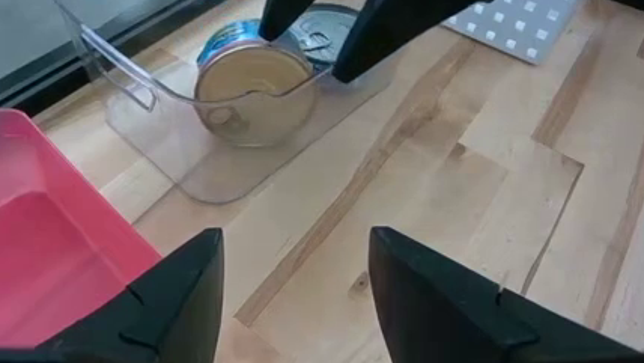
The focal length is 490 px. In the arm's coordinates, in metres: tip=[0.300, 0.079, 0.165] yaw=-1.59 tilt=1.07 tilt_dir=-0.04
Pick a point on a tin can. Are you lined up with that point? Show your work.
Tin can: pixel (250, 76)
Spot straight below the gripper: below the picture
Error right in the picture ≈ -0.010 m
Error up in the picture ≈ 0.205 m
Picture right, in the arm's axes = (cos(yaw), sin(yaw)) = (cos(-1.59), sin(-1.59)) = (-0.019, -1.000)
Picture up, in the arm's axes = (-sin(yaw), cos(yaw)) = (1.000, -0.019)
Move = error right × picture right + error up × picture up = -0.010 × (-0.019, -1.000) + 0.205 × (1.000, -0.019) = (0.205, 0.006) m
New position = tip + move = (0.300, 0.079) + (0.205, 0.006) = (0.505, 0.085) m
Length of the move = √(0.205² + 0.006²) = 0.205 m
Lined up (within 0.02 m)? 0.205 ≥ 0.02, so no
